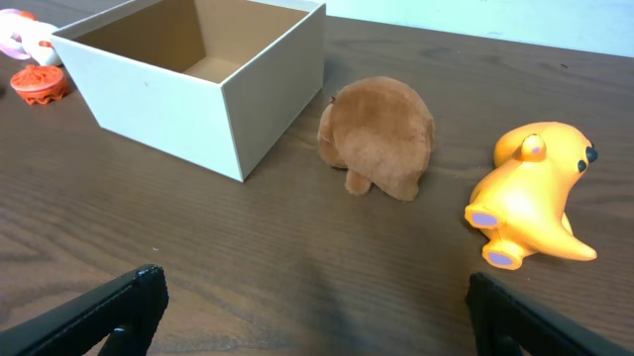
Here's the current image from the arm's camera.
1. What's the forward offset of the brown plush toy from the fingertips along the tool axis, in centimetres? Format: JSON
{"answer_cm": 16.6}
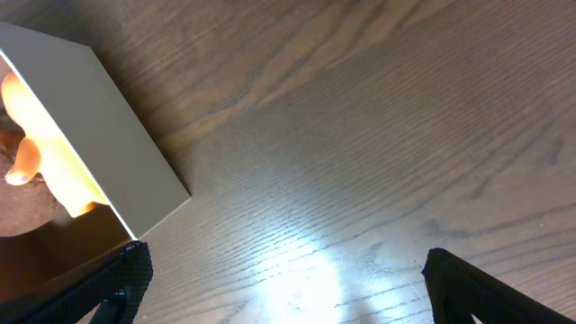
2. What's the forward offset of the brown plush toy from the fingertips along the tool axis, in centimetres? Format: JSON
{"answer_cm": 14.9}
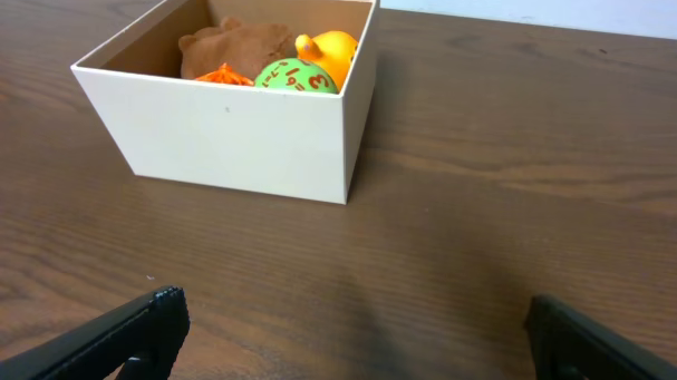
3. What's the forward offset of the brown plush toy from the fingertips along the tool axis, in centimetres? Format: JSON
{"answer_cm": 26.7}
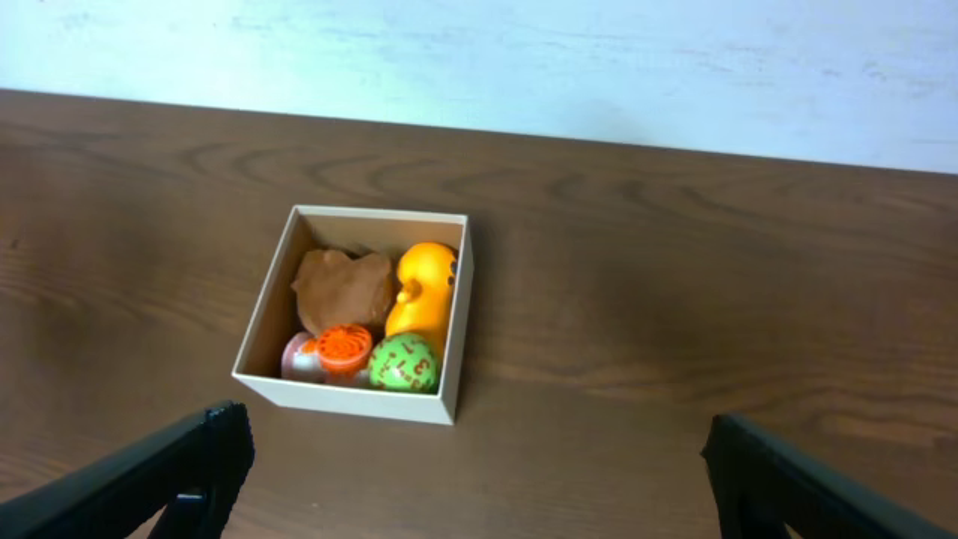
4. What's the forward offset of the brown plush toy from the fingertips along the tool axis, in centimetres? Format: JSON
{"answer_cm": 36.1}
